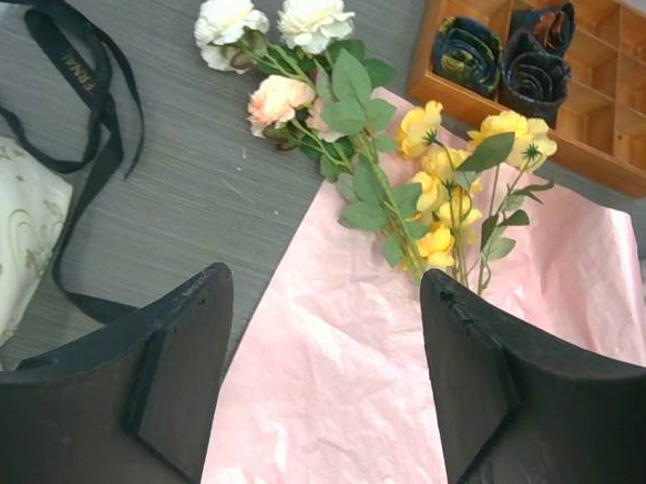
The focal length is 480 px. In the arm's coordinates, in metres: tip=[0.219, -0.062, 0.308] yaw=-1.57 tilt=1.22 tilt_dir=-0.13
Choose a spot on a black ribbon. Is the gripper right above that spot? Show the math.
Black ribbon: at (50, 13)
Spot straight below the gripper: (217, 345)
Gap right in the image ≈ -0.175 m
Gap up in the image ≈ 0.289 m
Image right, in the arm's axes = (cos(yaw), sin(yaw)) = (cos(-1.57), sin(-1.57)) = (0.001, -1.000)
Image up, in the arm's axes = (-sin(yaw), cos(yaw)) = (1.000, 0.001)
Move = gap right × image right + gap up × image up = -0.175 × (0.001, -1.000) + 0.289 × (1.000, 0.001) = (0.289, 0.175) m
New position = tip + move = (0.219, -0.062) + (0.289, 0.175) = (0.508, 0.113) m
Distance to move = √(0.289² + 0.175²) = 0.338 m
Lined up (within 0.02 m)? 0.338 ≥ 0.02, so no
